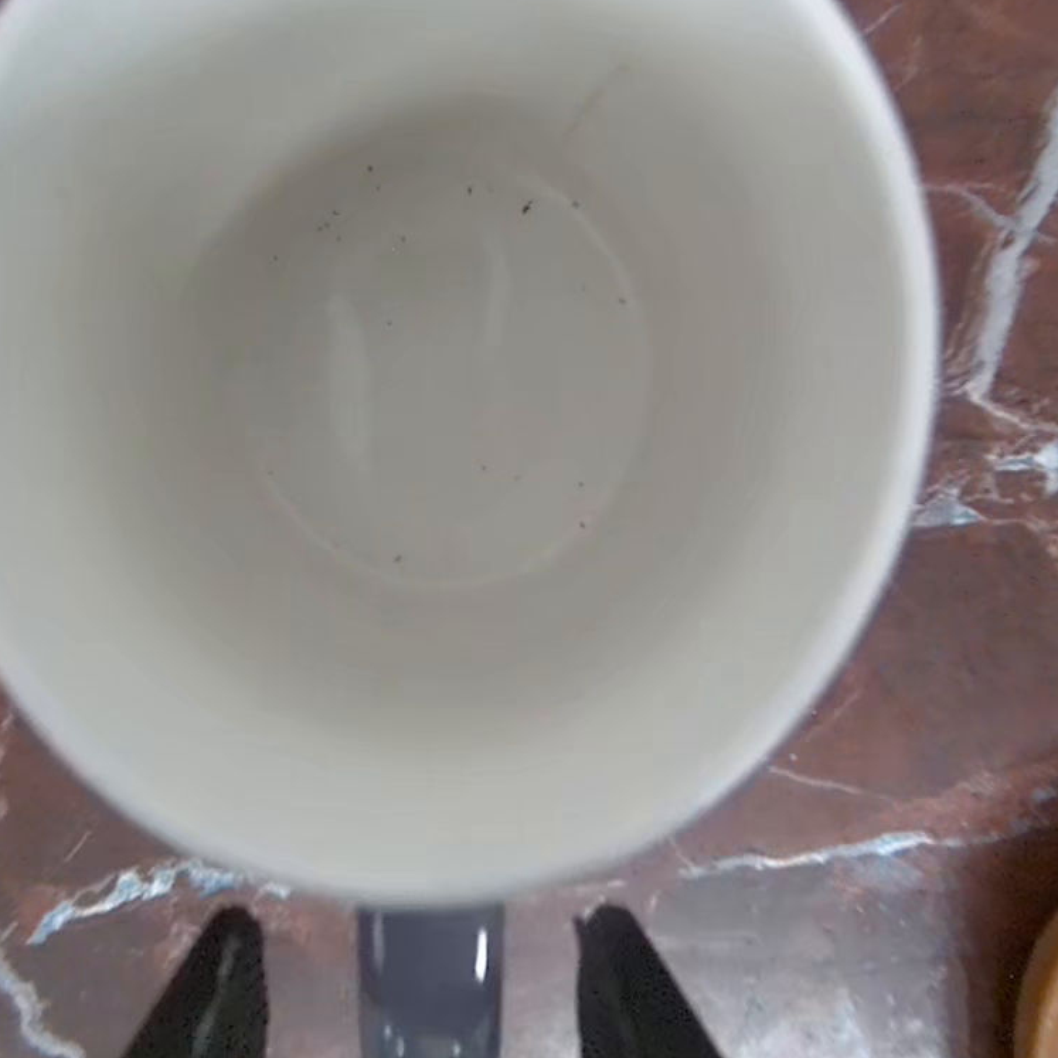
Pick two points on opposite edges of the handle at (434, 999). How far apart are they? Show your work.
True size ≈ 1.4 cm
Endpoints: (360, 1002), (499, 997)
Size in the image = √((499 - 360)² + (1002 - 997)²) = 139 px
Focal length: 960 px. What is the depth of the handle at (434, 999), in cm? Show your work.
Depth = focal length · true size / size in the image = 960 · 1.4 / 139 = 9.7 cm
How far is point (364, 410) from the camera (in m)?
0.166
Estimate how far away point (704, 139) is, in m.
0.093
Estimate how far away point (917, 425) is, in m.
0.077
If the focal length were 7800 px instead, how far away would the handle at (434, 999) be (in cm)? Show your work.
Depth = focal length · true size / size in the image = 7800 · 1.4 / 139 = 78.6 cm
